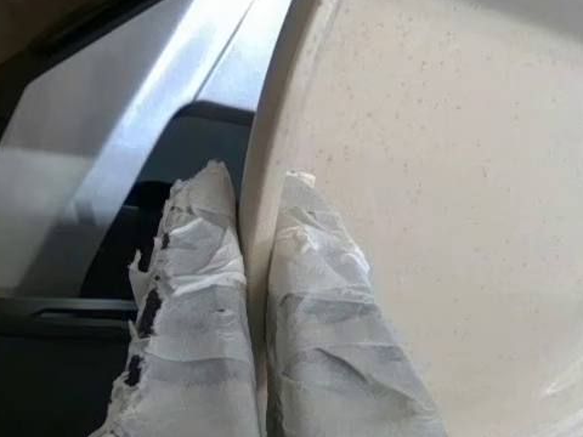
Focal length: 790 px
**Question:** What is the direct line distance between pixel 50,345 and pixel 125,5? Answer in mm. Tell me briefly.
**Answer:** A string stretched from pixel 50,345 to pixel 125,5 would measure 271 mm.

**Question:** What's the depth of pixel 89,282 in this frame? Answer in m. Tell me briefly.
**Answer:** The distance from the camera to pixel 89,282 is 0.497 m.

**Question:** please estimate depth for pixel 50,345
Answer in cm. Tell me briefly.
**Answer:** Looking through the camera, pixel 50,345 is about 25.2 cm away.

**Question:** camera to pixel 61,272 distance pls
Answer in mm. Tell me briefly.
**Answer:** The distance between the lens and pixel 61,272 is 484 mm.

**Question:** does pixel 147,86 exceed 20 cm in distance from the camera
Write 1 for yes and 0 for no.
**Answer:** 1

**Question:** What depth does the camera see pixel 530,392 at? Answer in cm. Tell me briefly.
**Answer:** In this image, the depth of pixel 530,392 is roughly 20.9 cm.

